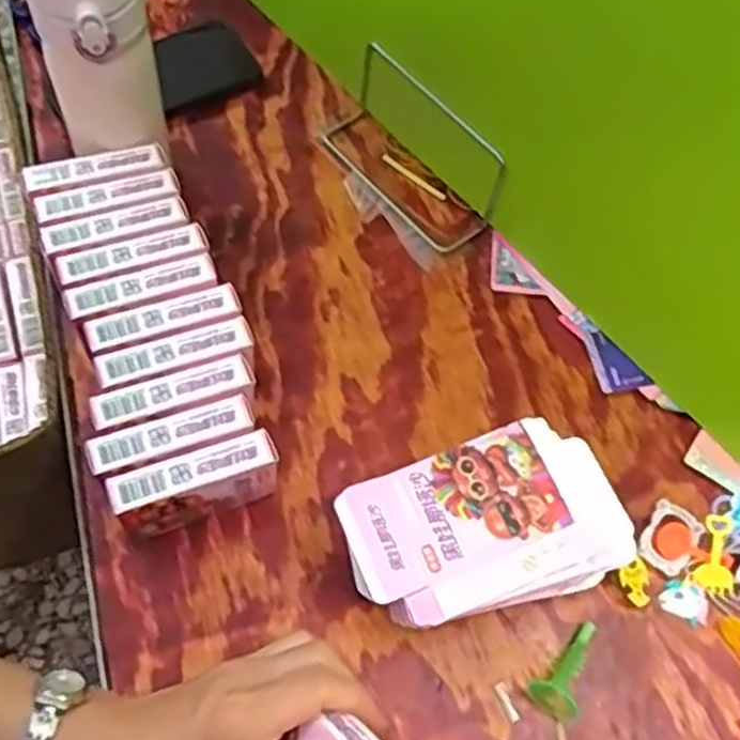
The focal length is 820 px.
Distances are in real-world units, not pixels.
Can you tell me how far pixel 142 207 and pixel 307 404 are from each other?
17.1 centimetres

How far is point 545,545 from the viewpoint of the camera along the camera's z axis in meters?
0.456

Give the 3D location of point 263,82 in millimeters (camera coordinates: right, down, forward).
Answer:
(-89, -241, 681)

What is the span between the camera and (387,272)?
0.612 metres

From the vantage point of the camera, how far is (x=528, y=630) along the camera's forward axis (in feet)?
1.647

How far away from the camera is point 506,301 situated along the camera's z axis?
607 mm

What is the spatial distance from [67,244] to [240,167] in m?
0.175

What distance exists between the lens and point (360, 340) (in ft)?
1.920

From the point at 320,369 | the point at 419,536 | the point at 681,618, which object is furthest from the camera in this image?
the point at 320,369

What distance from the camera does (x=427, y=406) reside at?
0.562 metres

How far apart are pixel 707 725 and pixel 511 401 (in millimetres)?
225

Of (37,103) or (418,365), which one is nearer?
(418,365)

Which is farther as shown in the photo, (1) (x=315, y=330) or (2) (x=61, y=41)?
(1) (x=315, y=330)

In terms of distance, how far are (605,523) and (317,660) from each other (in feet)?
0.588

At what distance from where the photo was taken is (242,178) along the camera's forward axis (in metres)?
0.642

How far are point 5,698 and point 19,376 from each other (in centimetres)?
28.4

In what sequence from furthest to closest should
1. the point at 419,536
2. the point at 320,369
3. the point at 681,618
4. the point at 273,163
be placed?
the point at 273,163, the point at 320,369, the point at 681,618, the point at 419,536

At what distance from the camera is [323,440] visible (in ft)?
1.788

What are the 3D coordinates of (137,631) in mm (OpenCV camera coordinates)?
(-135, 152, 479)

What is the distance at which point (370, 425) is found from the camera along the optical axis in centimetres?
55.3

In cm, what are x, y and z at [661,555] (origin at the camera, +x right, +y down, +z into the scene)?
(18.3, 11.6, 52.4)

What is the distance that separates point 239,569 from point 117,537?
0.257ft

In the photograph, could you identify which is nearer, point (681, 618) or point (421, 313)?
point (681, 618)
